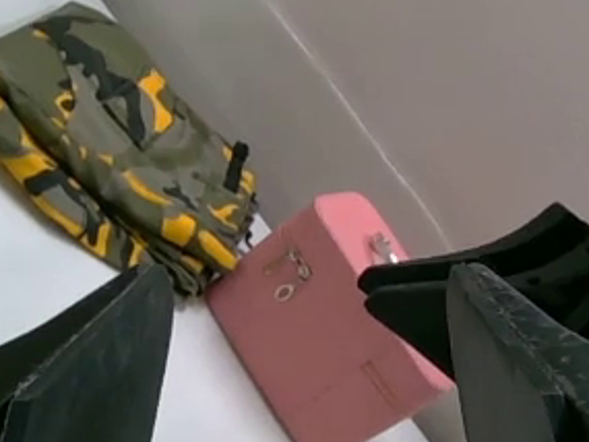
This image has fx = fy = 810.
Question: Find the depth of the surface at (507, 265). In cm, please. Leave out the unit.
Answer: 42.4

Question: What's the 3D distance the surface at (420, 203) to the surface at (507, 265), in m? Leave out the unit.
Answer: 0.464

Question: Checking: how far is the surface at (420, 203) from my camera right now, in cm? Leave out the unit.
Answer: 88.5

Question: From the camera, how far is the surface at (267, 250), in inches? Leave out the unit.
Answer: 27.4

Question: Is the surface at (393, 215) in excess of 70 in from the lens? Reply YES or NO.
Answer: NO

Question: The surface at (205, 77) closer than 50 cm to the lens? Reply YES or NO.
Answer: NO

